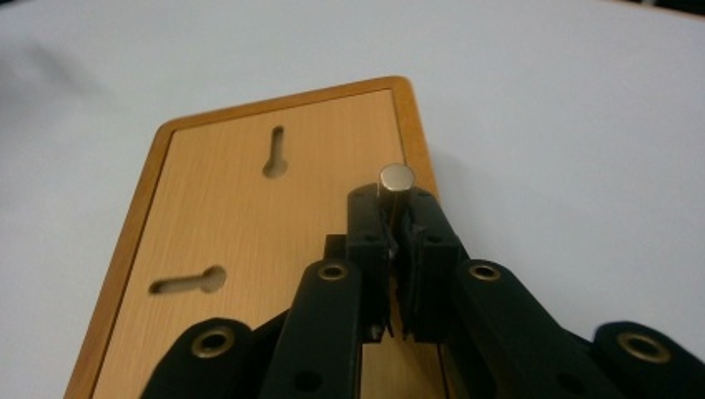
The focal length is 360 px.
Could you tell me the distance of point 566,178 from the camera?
18.2 centimetres

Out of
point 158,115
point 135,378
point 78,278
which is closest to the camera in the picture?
point 135,378

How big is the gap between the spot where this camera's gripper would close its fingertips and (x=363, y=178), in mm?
14

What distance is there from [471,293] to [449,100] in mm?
189

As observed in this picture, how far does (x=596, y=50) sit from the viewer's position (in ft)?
0.83

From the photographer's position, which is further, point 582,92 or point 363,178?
point 582,92

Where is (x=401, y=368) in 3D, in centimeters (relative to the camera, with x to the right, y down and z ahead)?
(1.1, 3.7, 7.8)

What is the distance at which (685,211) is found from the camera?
164mm

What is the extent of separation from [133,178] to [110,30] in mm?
226

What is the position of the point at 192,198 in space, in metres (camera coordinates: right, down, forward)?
(-0.056, 0.000, 0.127)

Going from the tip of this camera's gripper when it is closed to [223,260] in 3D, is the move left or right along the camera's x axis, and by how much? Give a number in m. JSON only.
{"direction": "left", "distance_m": 0.045}

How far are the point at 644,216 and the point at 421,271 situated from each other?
150mm

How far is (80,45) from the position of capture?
1.080 ft

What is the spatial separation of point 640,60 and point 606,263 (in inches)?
6.78

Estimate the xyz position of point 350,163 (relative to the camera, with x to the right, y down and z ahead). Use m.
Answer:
(-0.001, -0.012, 0.120)

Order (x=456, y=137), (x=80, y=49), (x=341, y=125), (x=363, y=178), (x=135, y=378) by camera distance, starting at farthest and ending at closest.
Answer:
(x=80, y=49) → (x=456, y=137) → (x=341, y=125) → (x=363, y=178) → (x=135, y=378)

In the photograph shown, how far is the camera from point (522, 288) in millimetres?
66

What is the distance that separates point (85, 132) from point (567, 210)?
29.7cm

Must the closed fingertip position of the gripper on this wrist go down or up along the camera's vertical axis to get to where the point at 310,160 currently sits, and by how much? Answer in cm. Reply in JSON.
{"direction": "up", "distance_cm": 2.0}

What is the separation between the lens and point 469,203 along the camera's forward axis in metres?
0.18

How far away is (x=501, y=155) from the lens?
196 mm

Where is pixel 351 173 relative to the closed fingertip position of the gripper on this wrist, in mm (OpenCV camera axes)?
(-9, -15, 4)

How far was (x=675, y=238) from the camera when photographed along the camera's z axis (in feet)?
0.51

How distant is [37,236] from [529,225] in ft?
0.82

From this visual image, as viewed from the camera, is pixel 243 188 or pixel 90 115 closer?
pixel 243 188

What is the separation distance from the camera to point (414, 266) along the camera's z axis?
0.07 meters
